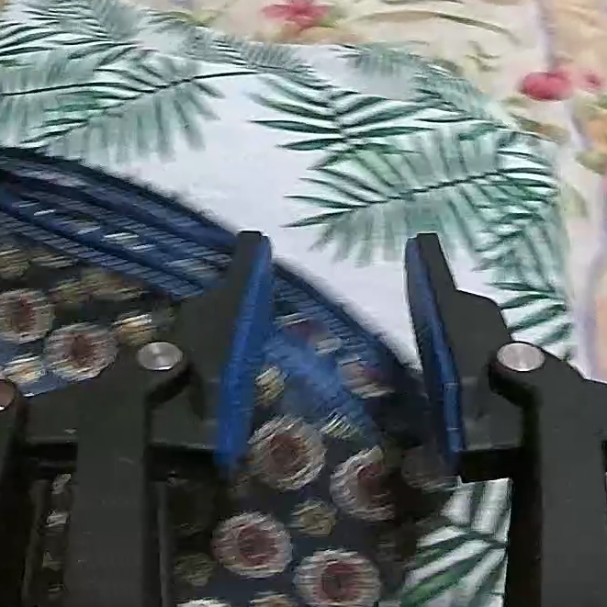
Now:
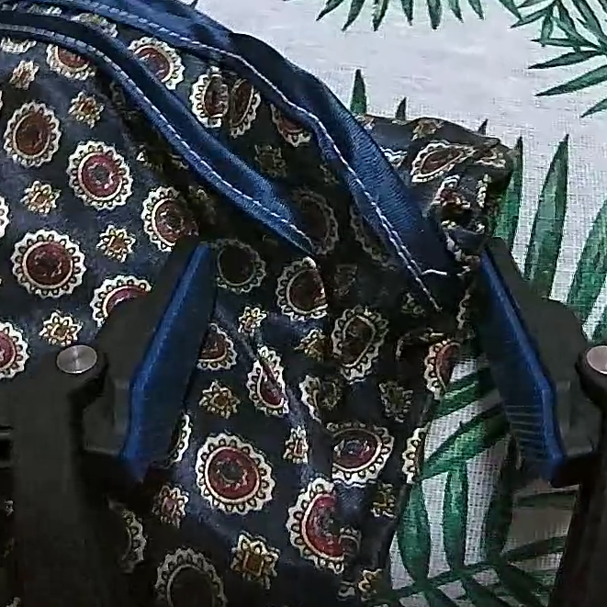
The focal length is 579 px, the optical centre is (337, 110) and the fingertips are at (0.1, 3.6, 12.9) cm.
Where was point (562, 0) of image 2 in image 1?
[518, 247]
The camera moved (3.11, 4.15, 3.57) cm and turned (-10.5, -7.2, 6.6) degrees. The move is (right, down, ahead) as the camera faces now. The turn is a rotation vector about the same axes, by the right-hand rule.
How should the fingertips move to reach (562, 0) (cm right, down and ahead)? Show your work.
Same point in image 1: (518, 247)
Lens distortion: too large to triangulate
Depth ≈ 22.9 cm
Right of the camera ≈ 9.5 cm
Down from the camera ≈ -4.7 cm
From the fingertips = (right, down, depth) - fingertips = (9.5, -4.7, 22.9) - (0.1, 3.6, 12.9) = (9.4, -8.3, 10.0) cm
Would the fingertips close on that exact spot? no
